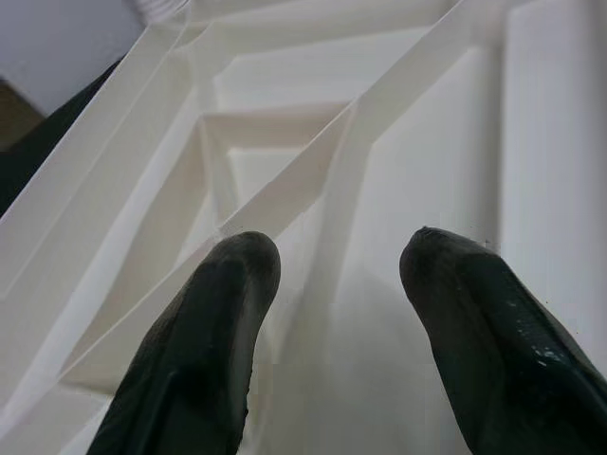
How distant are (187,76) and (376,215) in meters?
0.192

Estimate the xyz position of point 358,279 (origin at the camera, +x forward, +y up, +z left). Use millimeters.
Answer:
(142, -19, -19)

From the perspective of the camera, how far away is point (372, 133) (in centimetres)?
17.2

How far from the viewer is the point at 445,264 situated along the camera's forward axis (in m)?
0.077

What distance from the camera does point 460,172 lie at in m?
0.151

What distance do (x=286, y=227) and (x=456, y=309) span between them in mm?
101

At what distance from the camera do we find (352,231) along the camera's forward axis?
0.152 m

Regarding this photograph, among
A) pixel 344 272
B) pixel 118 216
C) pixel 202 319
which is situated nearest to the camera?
pixel 202 319

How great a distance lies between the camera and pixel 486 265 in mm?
71

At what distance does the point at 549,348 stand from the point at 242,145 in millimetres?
199

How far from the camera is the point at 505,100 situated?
0.523 ft

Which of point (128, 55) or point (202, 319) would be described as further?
point (128, 55)

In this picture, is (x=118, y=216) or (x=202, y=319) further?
(x=118, y=216)

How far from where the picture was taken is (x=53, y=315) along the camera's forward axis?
0.620 feet

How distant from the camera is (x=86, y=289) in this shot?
19.2 centimetres

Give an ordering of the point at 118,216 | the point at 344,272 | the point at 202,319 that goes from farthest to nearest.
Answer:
the point at 118,216
the point at 344,272
the point at 202,319

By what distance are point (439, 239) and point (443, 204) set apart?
6.4 centimetres

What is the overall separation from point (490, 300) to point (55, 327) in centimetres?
19.8

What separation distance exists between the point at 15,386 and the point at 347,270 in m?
0.156

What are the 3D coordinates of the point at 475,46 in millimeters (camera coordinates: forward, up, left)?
(185, 86, -81)

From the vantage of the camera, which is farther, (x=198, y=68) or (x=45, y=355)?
(x=198, y=68)

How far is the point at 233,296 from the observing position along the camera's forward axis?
7.0cm

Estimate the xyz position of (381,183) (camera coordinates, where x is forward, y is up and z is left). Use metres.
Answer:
(0.160, 0.018, -0.031)
